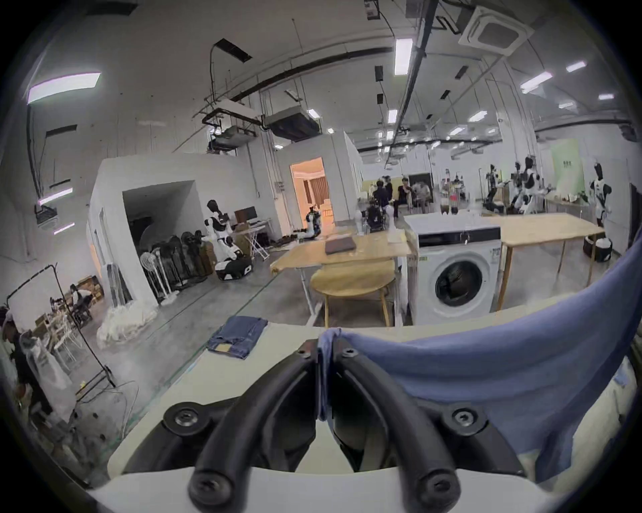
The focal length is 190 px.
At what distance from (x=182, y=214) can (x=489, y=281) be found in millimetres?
5928

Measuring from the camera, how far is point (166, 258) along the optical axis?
10.245 feet

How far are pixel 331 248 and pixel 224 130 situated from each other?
5053 millimetres

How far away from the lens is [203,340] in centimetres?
169.2

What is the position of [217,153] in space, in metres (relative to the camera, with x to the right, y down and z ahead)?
(-3.142, -3.141, 4.691)

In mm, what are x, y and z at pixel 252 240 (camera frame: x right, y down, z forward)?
(-1661, -388, 4407)

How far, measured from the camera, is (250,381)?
22.16 inches

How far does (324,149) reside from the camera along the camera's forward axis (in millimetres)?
5278

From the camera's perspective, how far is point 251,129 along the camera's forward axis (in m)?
4.713

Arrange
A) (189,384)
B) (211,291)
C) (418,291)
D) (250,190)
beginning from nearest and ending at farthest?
(189,384), (418,291), (211,291), (250,190)

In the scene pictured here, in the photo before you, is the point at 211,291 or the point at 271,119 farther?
the point at 271,119

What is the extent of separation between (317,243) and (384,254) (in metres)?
0.683

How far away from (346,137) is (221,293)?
18.192 feet

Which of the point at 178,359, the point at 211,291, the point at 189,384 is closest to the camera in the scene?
the point at 189,384

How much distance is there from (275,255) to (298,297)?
7.524 feet

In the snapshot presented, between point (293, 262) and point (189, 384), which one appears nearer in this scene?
point (189, 384)

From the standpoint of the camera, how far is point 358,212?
7.956 feet

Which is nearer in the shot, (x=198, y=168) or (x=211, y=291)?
(x=211, y=291)

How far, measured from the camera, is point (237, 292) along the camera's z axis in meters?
2.789

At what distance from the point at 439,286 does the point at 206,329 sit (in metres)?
2.383

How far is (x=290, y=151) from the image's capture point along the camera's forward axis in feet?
18.130

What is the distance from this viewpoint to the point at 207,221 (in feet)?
9.714

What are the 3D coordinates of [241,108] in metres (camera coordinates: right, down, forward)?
(-1.590, -2.965, 2.805)
